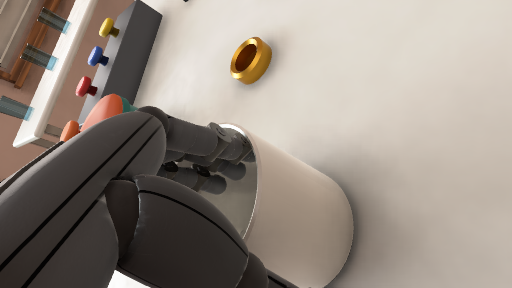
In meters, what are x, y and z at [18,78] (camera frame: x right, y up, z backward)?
(-1.651, 0.455, -2.329)

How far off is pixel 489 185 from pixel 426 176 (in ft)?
0.100

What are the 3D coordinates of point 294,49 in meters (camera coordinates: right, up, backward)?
(0.036, 0.089, -0.316)

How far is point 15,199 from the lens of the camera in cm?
6.3

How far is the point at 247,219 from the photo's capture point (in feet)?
0.837

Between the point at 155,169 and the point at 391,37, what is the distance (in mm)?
209

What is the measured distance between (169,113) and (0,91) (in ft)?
8.271

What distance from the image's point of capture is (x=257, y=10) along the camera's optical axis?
39.1cm

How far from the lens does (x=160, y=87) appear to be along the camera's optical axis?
518 mm

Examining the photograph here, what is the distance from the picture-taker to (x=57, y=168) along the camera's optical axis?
0.240ft

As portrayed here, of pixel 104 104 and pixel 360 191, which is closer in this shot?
pixel 360 191

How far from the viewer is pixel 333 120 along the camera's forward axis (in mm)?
253

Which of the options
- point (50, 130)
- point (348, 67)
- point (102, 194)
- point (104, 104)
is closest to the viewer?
point (102, 194)

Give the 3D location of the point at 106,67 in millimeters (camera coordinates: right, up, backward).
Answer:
(-260, 133, -582)

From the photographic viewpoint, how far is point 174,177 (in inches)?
6.58

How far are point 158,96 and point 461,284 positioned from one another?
0.450m

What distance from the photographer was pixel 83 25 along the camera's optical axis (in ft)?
4.487

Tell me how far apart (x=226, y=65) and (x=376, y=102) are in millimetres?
213

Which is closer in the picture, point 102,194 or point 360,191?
point 102,194

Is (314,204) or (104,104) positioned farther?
(104,104)

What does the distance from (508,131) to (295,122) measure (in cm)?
14.7

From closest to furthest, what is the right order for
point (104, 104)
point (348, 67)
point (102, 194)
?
point (102, 194)
point (348, 67)
point (104, 104)

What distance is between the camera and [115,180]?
8.2cm
